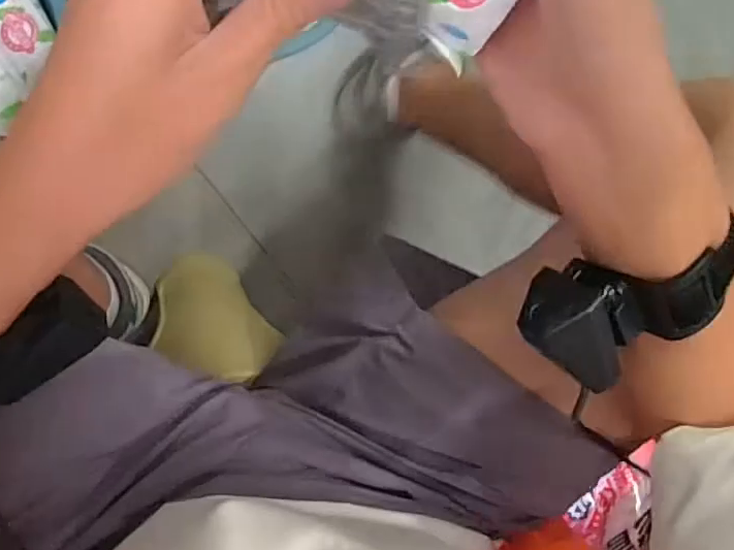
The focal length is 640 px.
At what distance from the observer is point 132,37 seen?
0.561ft

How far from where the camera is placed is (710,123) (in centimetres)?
31.4

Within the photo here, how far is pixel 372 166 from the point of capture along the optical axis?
29.99 inches

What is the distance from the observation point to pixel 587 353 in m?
0.259

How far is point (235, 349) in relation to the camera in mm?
595

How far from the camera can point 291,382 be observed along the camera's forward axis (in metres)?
0.505

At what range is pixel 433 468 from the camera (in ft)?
1.438

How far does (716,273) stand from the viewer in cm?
24.0
